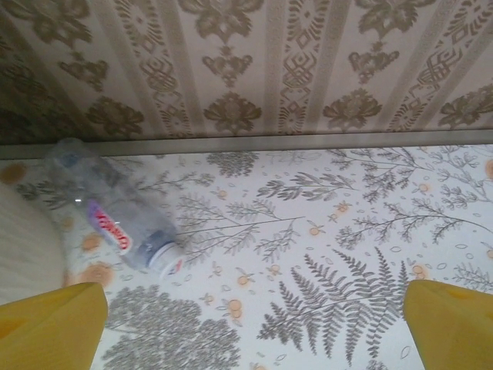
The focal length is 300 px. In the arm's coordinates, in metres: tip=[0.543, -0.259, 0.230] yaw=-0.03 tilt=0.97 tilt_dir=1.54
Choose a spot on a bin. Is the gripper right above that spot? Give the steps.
Bin: at (23, 247)
Spot straight below the gripper: (252, 334)
Offset right in the picture ~ -0.186 m
Offset up in the picture ~ 0.060 m
Picture right, in the arm's axes = (cos(yaw), sin(yaw)) = (cos(-0.03), sin(-0.03)) = (1.000, -0.030)
Picture up, in the arm's axes = (-sin(yaw), cos(yaw)) = (0.030, 1.000)
Move = offset right * picture right + offset up * picture up = -0.186 * (1.000, -0.030) + 0.060 * (0.030, 1.000) = (-0.184, 0.066) m
Target = tip + move = (0.543, -0.259) + (-0.184, 0.066) = (0.359, -0.193) m
Distance to move = sqrt((-0.184)**2 + 0.066**2) = 0.195 m
Lined up (within 0.02 m)? 0.195 >= 0.02, so no
